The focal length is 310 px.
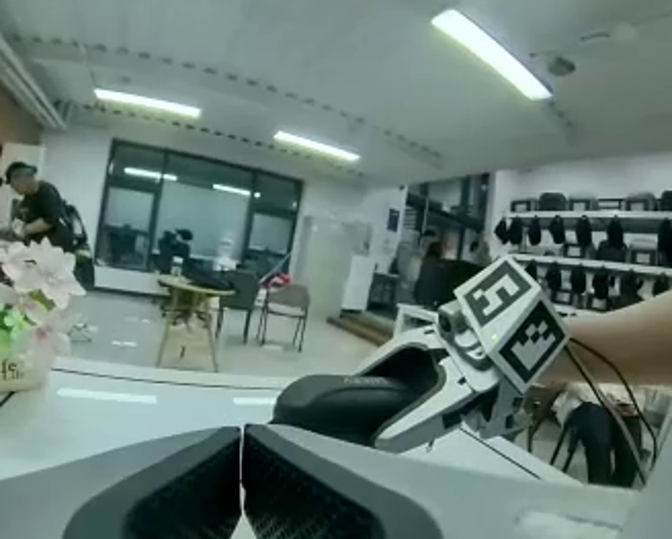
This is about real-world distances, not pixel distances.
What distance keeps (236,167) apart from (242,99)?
1508 mm

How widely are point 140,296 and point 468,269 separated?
13.657 ft

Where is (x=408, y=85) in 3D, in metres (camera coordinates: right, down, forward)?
(0.798, -1.804, 2.901)

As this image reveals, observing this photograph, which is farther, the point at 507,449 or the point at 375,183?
the point at 375,183

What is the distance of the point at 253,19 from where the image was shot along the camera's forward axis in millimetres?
2035

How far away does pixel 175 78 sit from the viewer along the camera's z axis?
8.480 feet

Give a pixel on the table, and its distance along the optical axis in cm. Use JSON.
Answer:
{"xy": [62, 429], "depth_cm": 21.5}

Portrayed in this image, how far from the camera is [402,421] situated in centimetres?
24.5

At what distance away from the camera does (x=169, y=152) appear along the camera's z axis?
12.733ft

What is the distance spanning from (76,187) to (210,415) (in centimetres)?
473.2

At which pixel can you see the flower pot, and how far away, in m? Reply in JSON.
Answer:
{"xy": [1, 326], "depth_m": 0.187}

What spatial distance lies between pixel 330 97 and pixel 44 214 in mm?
3124

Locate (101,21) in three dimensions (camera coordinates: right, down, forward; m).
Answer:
(-1.895, -2.262, 1.745)

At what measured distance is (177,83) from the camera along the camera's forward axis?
2.627 metres

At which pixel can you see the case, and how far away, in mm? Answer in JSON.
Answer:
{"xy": [337, 404], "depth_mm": 247}

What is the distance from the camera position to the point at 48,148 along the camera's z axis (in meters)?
2.991

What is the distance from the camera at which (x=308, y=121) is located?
3517mm

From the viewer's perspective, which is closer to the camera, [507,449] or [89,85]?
[507,449]

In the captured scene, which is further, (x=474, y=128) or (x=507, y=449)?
(x=474, y=128)

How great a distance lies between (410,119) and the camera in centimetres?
364.8
